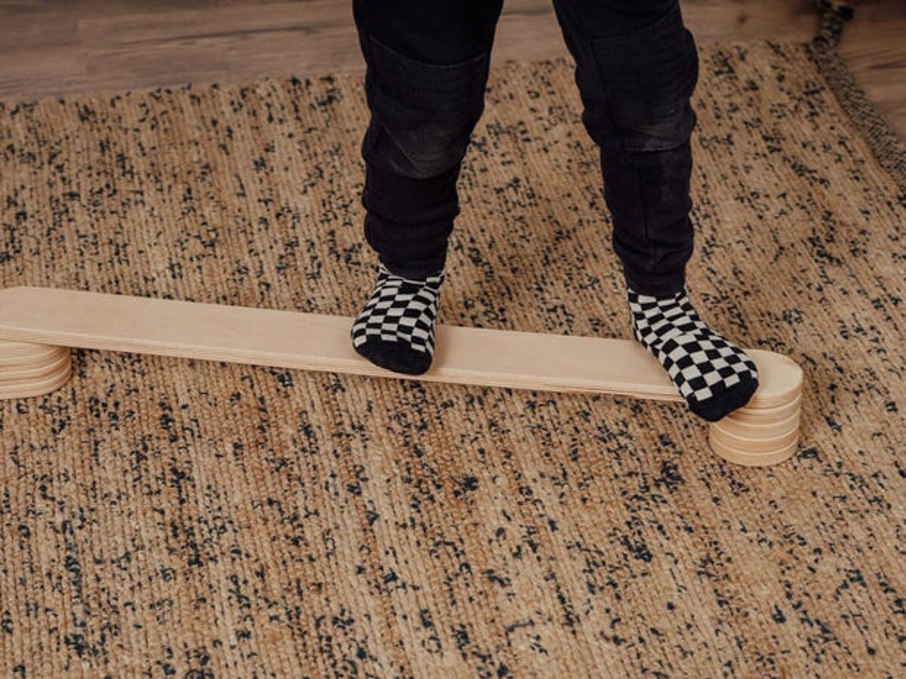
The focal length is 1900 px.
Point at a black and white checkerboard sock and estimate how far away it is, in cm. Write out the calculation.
Pixel: (693, 355)
Endpoints: (632, 291), (743, 405)
Size in the image = √((743 - 632)² + (405 - 291)²) = 159 px
Actual size ≈ 14.4 cm
Depth = focal length · actual size / size in the image = 1900 · 14.4 / 159 = 172.1 cm
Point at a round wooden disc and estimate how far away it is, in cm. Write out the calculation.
Pixel: (754, 456)
Endpoints: (712, 449), (794, 454)
Size in the image = √((794 - 712)² + (454 - 449)²) = 82 px
Actual size ≈ 7.5 cm
Depth = focal length · actual size / size in the image = 1900 · 7.5 / 82 = 173.8 cm
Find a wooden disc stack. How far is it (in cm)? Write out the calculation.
Pixel: (763, 419)
Endpoints: (735, 463), (798, 367)
Size in the image = √((798 - 735)² + (463 - 367)²) = 115 px
Actual size ≈ 10.4 cm
Depth = focal length · actual size / size in the image = 1900 · 10.4 / 115 = 171.8 cm
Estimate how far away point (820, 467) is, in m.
1.748
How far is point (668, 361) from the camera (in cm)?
173.1
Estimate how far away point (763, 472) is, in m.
1.740
